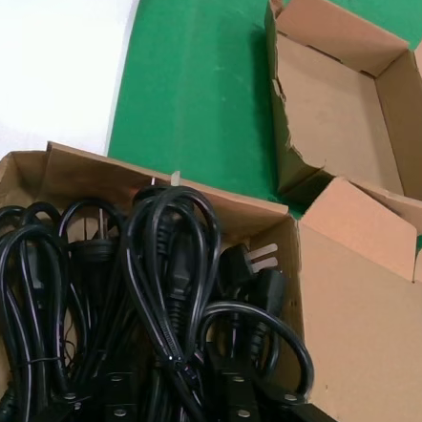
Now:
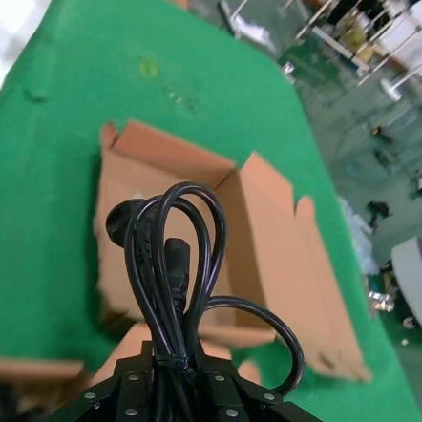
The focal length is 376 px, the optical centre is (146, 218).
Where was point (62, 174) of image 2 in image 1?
[226, 46]
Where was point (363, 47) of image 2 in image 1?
out of view
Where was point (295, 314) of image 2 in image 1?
out of view
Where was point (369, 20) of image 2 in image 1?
out of view
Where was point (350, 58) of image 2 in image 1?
out of view
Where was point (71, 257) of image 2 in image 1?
[243, 125]
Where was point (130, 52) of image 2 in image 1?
out of view
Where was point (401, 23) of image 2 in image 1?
out of view
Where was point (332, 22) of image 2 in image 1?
out of view
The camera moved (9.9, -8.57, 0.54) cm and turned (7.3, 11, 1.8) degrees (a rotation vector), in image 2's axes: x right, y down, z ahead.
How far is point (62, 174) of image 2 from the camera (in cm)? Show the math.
Same point in image 1: (226, 46)
Lens distortion: small
Corrected for the turn = (226, 46) rotated by (-7.3, -11, -1.8) degrees = (146, 103)
Disparity in x = 146 - 62 = 84 px
Pixels from centre = 146 - 146 = 0 px
Depth = (focal length * move right - pixels from centre * move ahead) / disparity = (376 * 9.9 - 0 * 0.54) / 84 = (3722.4 - 0) / 84 = 3722.4 / 84 = 44.3 cm
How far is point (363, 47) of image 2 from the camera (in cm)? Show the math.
Same point in image 1: out of view, so can't triangulate
Depth: about 389.5 cm
